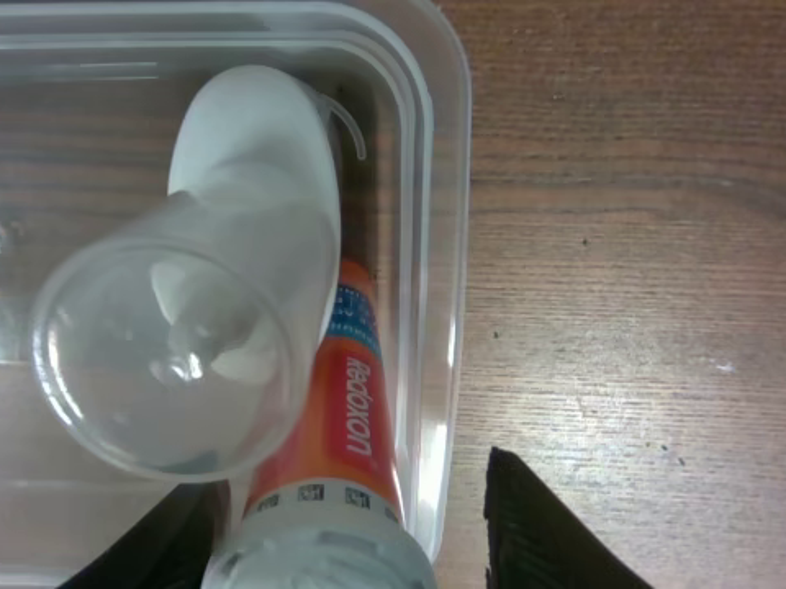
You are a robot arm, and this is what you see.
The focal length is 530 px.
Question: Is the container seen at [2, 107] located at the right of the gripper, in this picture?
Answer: Nope.

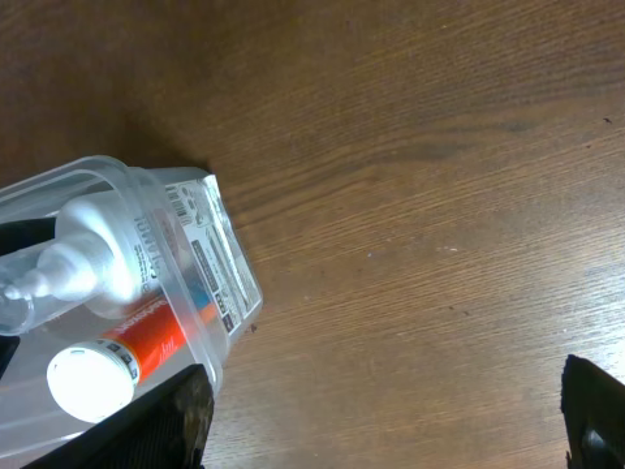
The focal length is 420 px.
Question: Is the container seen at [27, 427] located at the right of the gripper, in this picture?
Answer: Nope.

